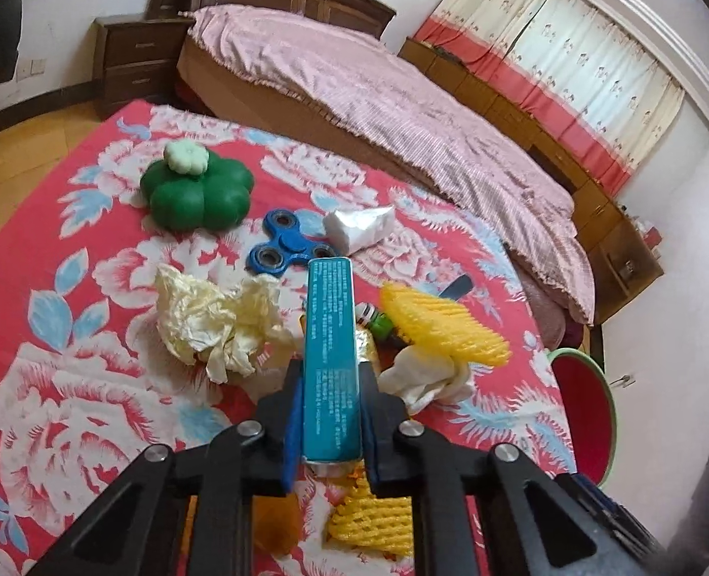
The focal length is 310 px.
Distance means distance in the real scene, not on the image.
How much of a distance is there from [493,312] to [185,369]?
30.1 centimetres

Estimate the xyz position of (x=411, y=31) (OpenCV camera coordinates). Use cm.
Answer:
(65.1, -269.0, 241.0)

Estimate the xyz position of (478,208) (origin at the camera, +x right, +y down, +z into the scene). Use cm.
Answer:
(30.8, -19.4, 71.3)

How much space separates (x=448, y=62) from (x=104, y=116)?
2.97m

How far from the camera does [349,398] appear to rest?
0.10 meters

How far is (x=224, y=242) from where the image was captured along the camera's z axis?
21.4 centimetres

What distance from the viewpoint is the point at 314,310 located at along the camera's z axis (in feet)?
0.40

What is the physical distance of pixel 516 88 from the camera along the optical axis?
2.35 metres

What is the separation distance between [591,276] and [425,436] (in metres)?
0.90

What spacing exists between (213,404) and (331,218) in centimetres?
16.6

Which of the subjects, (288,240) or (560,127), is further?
(560,127)

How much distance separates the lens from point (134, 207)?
192mm

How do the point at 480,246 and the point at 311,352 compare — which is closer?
the point at 311,352

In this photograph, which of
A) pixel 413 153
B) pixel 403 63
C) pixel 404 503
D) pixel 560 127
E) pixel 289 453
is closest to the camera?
pixel 289 453

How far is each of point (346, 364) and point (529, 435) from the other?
23.9 centimetres

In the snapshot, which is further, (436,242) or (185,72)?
(185,72)

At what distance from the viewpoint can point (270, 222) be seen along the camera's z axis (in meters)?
0.24

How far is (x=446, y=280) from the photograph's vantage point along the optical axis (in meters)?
0.31

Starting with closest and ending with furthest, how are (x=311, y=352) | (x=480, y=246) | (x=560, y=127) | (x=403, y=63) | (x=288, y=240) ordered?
(x=311, y=352) < (x=288, y=240) < (x=480, y=246) < (x=403, y=63) < (x=560, y=127)

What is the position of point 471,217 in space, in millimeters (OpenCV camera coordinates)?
(184, -110, 454)

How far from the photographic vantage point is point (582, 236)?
2194mm

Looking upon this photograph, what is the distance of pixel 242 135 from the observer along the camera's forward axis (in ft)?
1.03

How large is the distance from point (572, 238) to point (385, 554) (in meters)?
0.94
